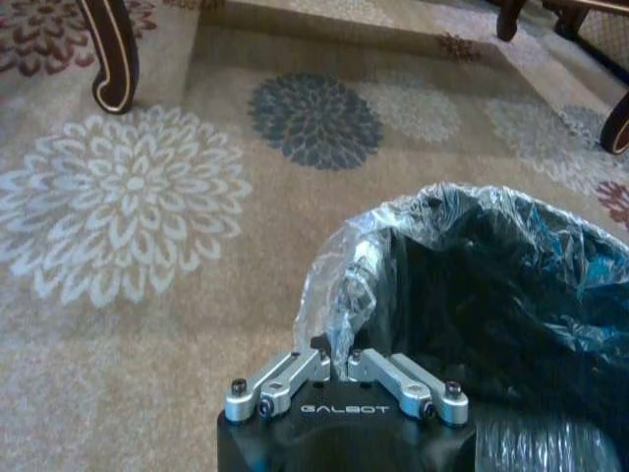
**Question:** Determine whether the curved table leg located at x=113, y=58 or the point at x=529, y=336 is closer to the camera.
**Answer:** Going with the point at x=529, y=336.

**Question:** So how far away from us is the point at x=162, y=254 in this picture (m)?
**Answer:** Somewhere near 0.549 metres.

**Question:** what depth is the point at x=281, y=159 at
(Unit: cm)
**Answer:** 74.0 centimetres.

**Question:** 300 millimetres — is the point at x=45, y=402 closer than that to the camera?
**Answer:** No.

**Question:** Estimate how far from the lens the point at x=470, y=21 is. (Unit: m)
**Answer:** Somewhere near 1.563 metres.

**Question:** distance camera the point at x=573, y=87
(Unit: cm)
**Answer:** The depth is 131.2 centimetres.

